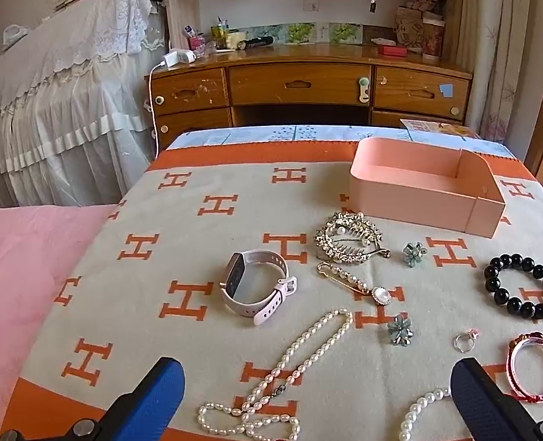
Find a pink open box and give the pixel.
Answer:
(425, 185)

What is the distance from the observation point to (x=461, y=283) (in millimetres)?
252

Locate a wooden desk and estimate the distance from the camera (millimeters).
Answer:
[312, 88], 1006 millimeters

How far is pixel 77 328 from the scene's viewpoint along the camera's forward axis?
0.863 ft

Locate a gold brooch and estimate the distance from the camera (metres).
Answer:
(350,239), 0.314 metres

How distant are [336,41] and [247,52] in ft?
1.525

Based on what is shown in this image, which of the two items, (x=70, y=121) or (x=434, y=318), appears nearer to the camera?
(x=434, y=318)

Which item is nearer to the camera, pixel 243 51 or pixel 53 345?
pixel 53 345

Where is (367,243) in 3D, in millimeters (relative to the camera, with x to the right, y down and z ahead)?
(95, 22, 302)

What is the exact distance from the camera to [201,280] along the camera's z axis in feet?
0.966

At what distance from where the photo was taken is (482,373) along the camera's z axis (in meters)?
0.077

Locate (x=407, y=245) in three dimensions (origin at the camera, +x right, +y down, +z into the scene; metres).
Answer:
(0.131, 0.022, 0.284)

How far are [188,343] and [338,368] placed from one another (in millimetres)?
123

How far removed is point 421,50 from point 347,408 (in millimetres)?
1352

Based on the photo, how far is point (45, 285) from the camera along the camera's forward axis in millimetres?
512

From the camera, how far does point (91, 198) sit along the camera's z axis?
1.364m

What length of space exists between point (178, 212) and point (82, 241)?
365 millimetres

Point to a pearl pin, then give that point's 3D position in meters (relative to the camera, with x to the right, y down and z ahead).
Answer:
[358,286], at (0.075, 0.056, 0.262)

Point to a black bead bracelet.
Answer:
(525, 286)

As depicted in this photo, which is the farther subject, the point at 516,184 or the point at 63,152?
the point at 63,152

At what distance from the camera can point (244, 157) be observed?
1.611 ft

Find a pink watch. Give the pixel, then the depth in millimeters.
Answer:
(255, 286), 281 millimeters

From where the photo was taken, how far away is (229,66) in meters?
1.016
